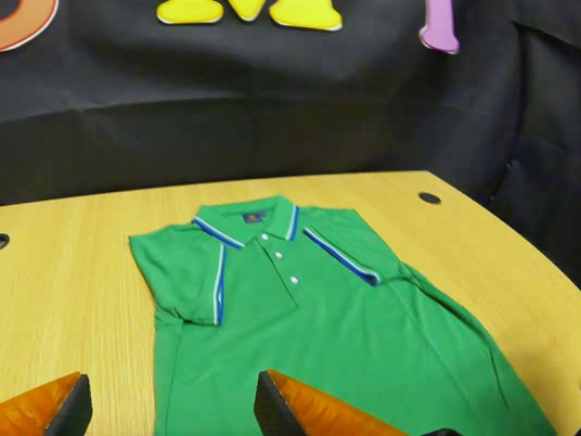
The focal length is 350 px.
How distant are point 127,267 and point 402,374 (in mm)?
340

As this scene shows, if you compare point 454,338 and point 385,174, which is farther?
point 385,174

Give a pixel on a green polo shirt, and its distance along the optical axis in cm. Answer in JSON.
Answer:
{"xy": [312, 334], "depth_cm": 32.4}

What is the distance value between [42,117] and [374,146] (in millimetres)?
662

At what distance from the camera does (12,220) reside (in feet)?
1.44

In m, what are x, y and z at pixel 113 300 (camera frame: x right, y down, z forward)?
(-0.185, 0.101, 0.323)

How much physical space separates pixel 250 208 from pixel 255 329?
0.915ft

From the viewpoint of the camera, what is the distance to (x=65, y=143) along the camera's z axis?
1.605ft

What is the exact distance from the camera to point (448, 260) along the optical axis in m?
0.49

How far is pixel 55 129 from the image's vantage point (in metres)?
0.47

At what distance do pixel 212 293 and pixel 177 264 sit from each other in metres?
0.07

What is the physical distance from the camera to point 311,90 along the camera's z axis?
623 mm

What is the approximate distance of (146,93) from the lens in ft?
1.67

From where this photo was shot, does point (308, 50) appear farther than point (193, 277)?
Yes

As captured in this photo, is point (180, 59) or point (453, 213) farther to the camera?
point (453, 213)

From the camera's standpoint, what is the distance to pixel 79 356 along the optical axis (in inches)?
9.71

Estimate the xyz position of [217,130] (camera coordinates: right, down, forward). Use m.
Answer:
(-0.123, -0.179, 0.594)

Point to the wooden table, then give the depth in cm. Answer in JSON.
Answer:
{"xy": [31, 322], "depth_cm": 26.6}

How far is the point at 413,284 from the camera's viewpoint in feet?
1.37
